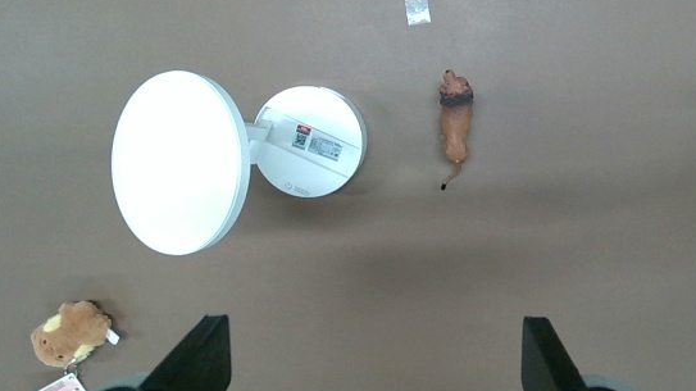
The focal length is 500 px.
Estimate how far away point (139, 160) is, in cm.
32.4
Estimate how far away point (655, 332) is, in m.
0.553
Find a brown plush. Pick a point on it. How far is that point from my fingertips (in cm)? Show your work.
Where the fingertips would meet: at (377, 328), depth ≈ 16.4 cm
Brown plush: at (73, 332), depth ≈ 55.7 cm
Forward = object depth - fingertip depth = 55.7 - 16.4 = 39.3 cm
Right of the fingertips ≈ -36.9 cm
Down from the fingertips ≈ 15.6 cm
Distance = √(forward² + right² + down²) = √(39.3² + (-36.9)² + 15.6²) = 56.1 cm
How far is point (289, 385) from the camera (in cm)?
58.1
